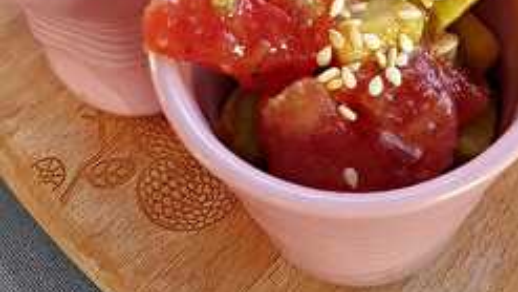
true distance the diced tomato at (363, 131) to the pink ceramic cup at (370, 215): 2.0 centimeters.
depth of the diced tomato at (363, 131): 25.4 centimeters.
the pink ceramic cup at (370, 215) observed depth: 23.8 centimeters.
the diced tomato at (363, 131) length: 3.2 centimeters.
